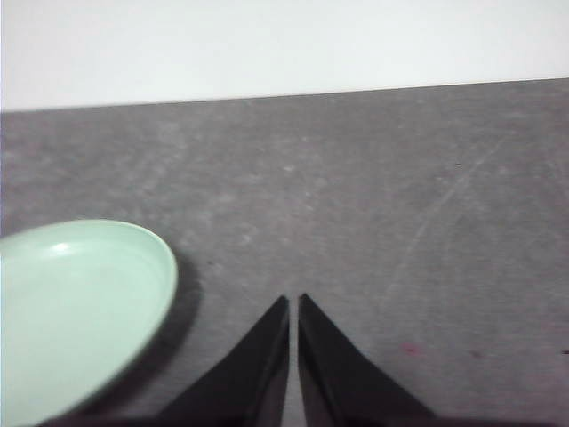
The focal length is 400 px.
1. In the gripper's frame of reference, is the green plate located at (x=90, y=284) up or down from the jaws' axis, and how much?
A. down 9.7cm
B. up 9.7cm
A. down 9.7cm
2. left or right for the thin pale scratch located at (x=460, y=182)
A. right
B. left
A. right
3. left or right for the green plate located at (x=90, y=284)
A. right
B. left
B. left
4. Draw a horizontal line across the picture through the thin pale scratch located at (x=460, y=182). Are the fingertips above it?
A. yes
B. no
B. no
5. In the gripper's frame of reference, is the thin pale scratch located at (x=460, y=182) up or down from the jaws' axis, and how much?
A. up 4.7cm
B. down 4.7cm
B. down 4.7cm
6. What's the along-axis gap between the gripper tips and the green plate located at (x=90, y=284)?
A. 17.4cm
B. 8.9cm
A. 17.4cm
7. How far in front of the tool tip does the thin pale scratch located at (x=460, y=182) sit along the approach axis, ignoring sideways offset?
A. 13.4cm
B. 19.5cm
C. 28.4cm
C. 28.4cm
